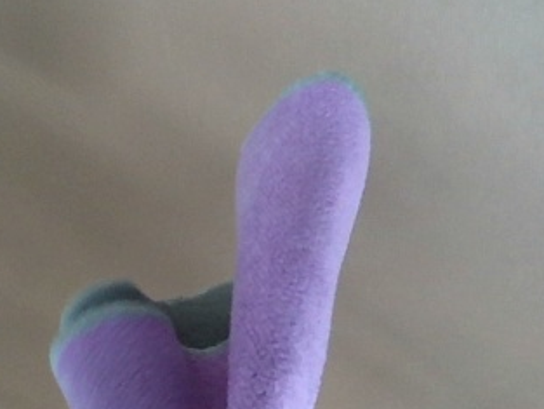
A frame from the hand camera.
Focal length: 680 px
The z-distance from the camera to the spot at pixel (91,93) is 485 millimeters.
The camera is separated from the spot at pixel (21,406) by 612 millimeters.
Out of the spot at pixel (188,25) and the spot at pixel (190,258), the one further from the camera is the spot at pixel (190,258).
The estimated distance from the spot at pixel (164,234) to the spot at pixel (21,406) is 228 millimeters.
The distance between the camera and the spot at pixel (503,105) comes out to 532 millimeters.
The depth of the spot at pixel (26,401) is 609 millimeters.
